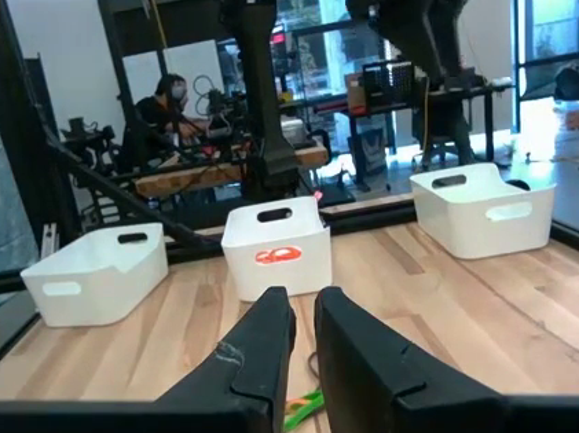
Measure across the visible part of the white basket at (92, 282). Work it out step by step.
Physical span ≈ 19.4 cm
Opposite edges: (40, 310), (163, 246)
Span in pixels = √((163 - 40)² + (310 - 246)²) = 139 px
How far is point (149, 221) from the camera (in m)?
0.776
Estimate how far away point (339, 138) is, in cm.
373.9
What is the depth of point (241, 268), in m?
0.562
